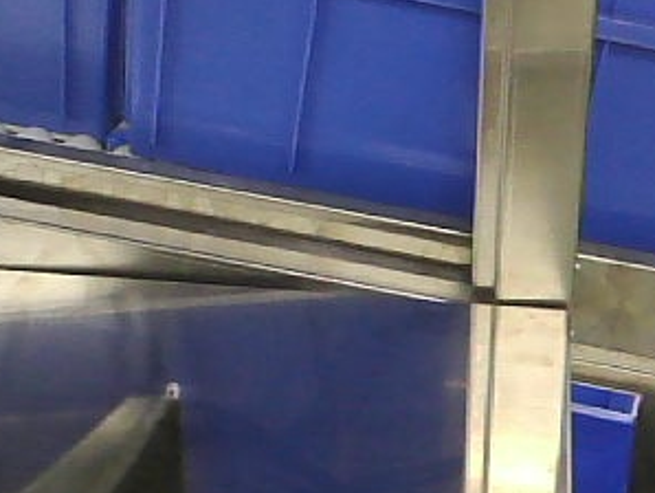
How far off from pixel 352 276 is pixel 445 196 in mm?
97

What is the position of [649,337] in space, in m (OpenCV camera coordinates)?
(0.225, 0.064, 0.755)

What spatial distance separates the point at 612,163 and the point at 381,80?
0.171m

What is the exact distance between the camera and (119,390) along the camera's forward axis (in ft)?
1.994

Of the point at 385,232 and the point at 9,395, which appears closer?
the point at 9,395

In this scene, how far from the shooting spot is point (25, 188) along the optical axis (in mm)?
775

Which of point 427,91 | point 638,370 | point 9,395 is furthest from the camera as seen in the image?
point 638,370

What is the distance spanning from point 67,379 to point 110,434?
521 millimetres

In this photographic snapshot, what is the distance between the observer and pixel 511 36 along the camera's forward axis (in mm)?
618

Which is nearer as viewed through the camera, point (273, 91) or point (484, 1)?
point (484, 1)

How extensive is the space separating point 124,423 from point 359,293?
0.594 m

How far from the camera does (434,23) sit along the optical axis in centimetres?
71.5

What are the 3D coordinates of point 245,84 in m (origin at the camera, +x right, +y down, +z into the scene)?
(-0.058, -0.114, 0.765)

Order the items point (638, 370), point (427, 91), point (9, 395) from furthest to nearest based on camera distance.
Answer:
1. point (638, 370)
2. point (427, 91)
3. point (9, 395)

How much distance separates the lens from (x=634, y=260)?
0.743 m

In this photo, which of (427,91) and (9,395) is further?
(427,91)

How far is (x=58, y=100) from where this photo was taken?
0.844 meters

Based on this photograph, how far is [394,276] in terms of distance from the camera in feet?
2.400

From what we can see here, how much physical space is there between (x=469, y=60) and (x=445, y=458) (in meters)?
0.293

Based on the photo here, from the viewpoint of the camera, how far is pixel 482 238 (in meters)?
0.685

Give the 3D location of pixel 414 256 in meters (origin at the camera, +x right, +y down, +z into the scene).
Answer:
(0.060, 0.007, 0.752)

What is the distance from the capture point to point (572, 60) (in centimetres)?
61.5

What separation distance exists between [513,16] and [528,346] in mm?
194
